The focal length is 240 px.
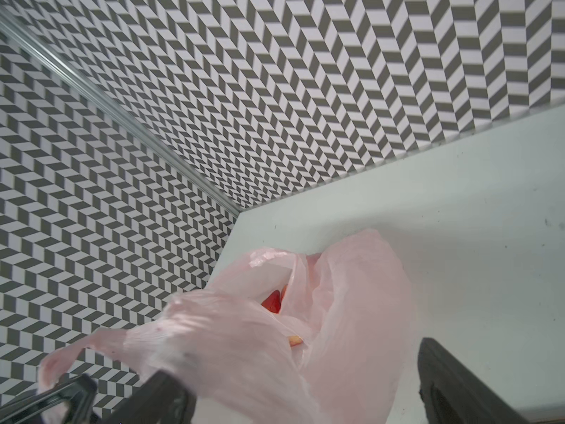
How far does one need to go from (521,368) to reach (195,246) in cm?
77.0

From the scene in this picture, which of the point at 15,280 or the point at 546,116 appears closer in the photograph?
the point at 546,116

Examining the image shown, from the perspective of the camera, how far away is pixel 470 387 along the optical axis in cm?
6.6

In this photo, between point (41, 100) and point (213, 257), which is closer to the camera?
point (41, 100)

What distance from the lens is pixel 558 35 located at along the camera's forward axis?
318 mm

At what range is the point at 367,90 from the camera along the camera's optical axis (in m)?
0.441

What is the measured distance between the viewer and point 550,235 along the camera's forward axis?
0.849 ft

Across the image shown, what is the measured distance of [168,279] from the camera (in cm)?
71.8

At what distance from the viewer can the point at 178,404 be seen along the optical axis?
77mm

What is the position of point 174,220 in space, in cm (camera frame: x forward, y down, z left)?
(75.7, 2.6, 34.1)

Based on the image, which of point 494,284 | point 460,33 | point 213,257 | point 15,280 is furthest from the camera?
point 213,257

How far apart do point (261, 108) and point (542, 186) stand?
0.473 meters

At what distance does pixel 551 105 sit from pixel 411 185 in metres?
0.210

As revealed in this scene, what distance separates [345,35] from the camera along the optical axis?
385mm

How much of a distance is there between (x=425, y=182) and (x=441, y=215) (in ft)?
0.234

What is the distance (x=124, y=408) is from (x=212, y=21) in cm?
50.9

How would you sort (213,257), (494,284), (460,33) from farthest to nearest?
(213,257), (460,33), (494,284)

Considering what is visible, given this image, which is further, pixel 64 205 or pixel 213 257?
pixel 213 257

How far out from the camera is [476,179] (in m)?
0.344

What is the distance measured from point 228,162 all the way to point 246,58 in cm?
29.6

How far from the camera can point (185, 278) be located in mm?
751

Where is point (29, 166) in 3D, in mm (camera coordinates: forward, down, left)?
(534, -93, 561)

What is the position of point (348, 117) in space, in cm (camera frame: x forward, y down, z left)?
(49.3, -18.3, -13.8)
